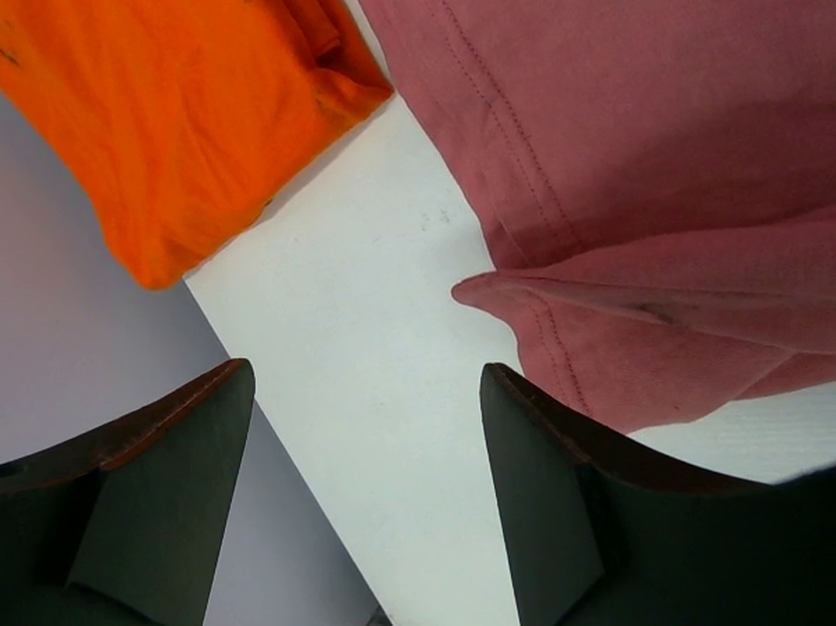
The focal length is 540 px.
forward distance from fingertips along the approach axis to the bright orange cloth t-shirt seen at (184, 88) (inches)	6
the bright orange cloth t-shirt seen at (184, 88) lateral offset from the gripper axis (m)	0.09 left
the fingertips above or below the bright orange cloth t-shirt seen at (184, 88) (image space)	below
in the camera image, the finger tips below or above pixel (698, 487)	above
